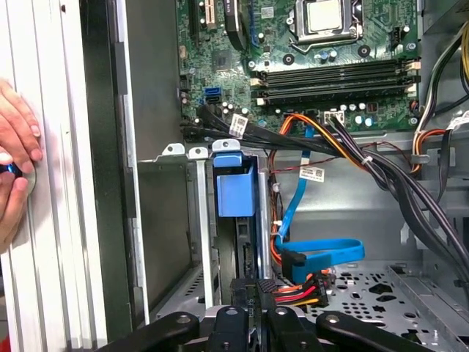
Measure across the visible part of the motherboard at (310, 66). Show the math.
Real span ≈ 24.1 cm
Edges: (179, 66), (419, 66)
Span in pixels = 419 − 179 = 240 px
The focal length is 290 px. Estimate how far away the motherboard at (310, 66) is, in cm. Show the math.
Distance from the camera = focal length × real span / span in pixels = 290 × 24.1 / 240 = 29.1 cm
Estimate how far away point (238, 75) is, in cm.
31.5
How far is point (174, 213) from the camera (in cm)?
29.8
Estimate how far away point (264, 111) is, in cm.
31.1
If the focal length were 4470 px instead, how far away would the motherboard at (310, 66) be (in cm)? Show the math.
Distance from the camera = focal length × real span / span in pixels = 4470 × 24.1 / 240 = 448.9 cm
